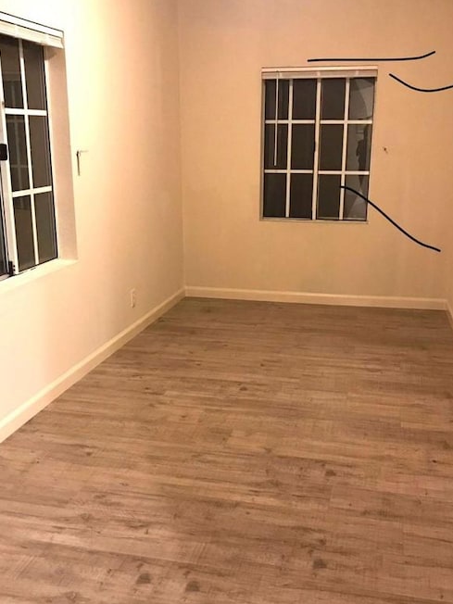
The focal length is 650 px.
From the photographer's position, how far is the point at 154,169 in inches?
191

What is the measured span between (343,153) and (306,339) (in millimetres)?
1645

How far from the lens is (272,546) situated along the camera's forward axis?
7.44 ft

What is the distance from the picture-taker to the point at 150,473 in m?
2.76

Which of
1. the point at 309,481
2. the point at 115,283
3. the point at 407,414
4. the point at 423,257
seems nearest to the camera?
the point at 309,481

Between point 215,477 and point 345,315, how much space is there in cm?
268

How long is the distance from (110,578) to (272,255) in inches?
146

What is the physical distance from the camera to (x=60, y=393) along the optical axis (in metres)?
3.57

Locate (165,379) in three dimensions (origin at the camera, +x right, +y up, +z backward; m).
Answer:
(-0.36, -0.45, -3.80)

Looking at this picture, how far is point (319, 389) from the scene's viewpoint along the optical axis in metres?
3.63

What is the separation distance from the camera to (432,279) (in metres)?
5.22

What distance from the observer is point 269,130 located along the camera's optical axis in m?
5.31

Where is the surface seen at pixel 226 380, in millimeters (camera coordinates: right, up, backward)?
(1, -456, -3771)

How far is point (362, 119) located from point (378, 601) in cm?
396

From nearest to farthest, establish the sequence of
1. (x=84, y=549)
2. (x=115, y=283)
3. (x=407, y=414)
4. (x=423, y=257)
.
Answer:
(x=84, y=549) < (x=407, y=414) < (x=115, y=283) < (x=423, y=257)

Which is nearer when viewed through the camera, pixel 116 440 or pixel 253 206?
pixel 116 440

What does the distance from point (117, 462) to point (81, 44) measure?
7.58 ft

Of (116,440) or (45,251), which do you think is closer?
(116,440)

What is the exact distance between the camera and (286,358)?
4.15 metres

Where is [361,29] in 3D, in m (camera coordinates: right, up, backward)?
(1.02, 2.05, -4.91)

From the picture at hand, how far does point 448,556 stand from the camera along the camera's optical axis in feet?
7.20

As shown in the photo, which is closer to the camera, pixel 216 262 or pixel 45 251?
pixel 45 251

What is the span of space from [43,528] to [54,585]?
1.10ft
